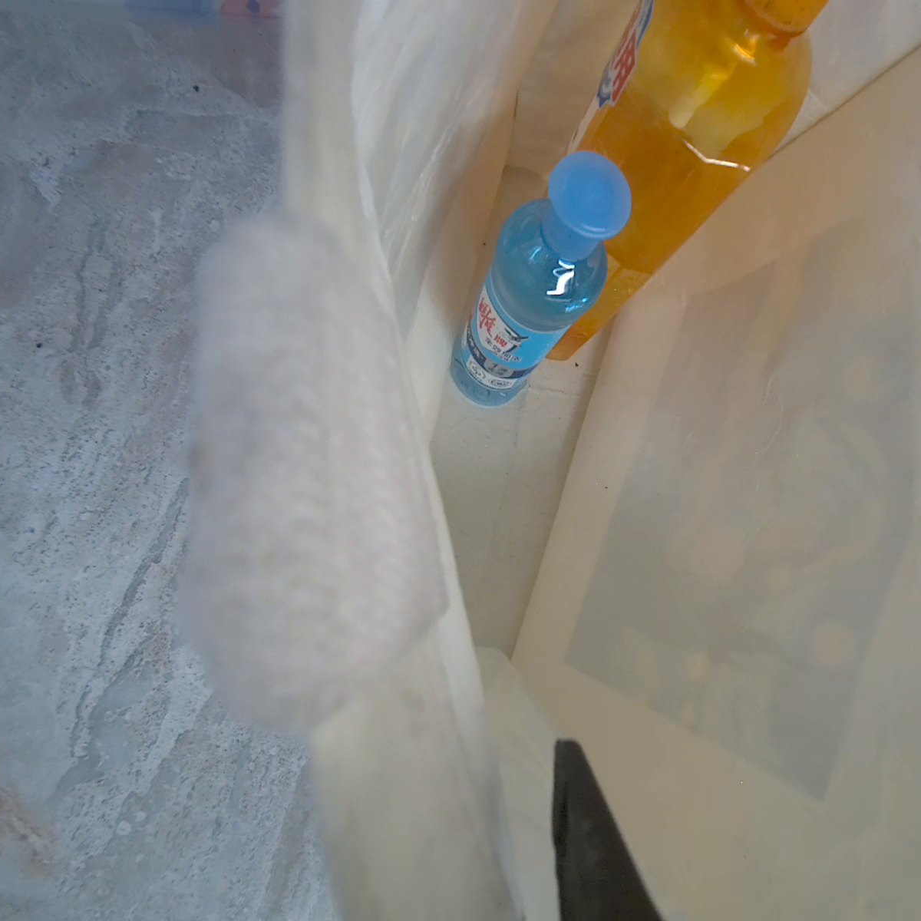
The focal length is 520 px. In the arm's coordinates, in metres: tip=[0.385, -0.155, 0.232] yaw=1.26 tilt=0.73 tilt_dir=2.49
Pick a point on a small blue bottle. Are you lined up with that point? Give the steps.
Small blue bottle: pixel (546, 273)
Where the gripper would land if lowered straight down: (416, 642)
Offset right in the image ≈ 0.034 m
Offset up in the image ≈ 0.144 m
Image right, in the arm's axes = (cos(yaw), sin(yaw)) = (cos(1.26), sin(1.26)) = (0.306, 0.952)
Image up, in the arm's axes = (-sin(yaw), cos(yaw)) = (-0.952, 0.306)
Move = offset right × image right + offset up × image up = 0.034 × (0.306, 0.952) + 0.144 × (-0.952, 0.306) = (-0.127, 0.076) m
Target = tip + move = (0.385, -0.155) + (-0.127, 0.076) = (0.258, -0.079) m
Length of the move = √((-0.127)² + 0.076²) = 0.148 m
Lined up (within 0.02 m)? 0.148 ≥ 0.02, so no
